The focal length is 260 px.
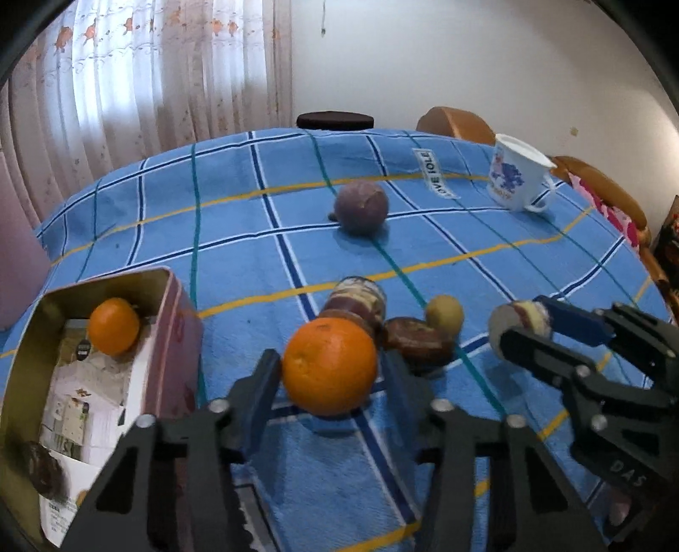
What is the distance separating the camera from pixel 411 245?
0.222m

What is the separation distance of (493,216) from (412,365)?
0.867 feet

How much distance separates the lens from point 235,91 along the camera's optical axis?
1.227 metres

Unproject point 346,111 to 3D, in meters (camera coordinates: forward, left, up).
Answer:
(1.963, -0.137, 1.639)

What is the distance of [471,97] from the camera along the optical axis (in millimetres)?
1598

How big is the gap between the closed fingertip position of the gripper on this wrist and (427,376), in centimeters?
5.8

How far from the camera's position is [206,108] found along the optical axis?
102.4 cm

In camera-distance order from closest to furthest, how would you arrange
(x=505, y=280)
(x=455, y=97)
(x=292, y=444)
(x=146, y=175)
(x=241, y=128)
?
(x=292, y=444) → (x=505, y=280) → (x=146, y=175) → (x=241, y=128) → (x=455, y=97)

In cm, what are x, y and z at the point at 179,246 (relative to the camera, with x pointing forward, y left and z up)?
(21.5, 14.6, 4.3)

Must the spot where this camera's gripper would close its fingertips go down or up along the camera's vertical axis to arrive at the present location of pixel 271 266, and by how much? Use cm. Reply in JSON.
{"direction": "up", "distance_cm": 5.3}

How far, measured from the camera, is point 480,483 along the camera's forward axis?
0.090m

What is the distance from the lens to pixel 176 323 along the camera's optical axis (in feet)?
0.382

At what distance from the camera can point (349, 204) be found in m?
0.205

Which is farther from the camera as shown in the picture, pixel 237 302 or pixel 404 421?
pixel 237 302

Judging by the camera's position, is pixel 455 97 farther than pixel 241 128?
Yes

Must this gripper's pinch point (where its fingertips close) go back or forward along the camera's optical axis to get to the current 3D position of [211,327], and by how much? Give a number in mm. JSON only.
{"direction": "forward", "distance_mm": 25}

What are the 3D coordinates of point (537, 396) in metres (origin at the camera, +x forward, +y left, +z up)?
(0.120, -0.136, -0.070)

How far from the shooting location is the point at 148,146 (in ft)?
2.654

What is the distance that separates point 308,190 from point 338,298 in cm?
19.0

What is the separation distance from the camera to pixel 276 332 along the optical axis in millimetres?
155

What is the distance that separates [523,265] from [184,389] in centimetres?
29.5

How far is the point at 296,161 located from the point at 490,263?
0.796 ft

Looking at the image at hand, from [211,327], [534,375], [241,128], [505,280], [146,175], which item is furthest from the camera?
[241,128]

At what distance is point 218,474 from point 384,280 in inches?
6.57

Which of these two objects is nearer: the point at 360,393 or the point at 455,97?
the point at 360,393

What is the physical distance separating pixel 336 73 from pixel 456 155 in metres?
2.210

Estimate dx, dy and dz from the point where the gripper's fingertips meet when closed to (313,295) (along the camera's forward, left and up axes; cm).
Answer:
(4.5, 1.2, 3.1)
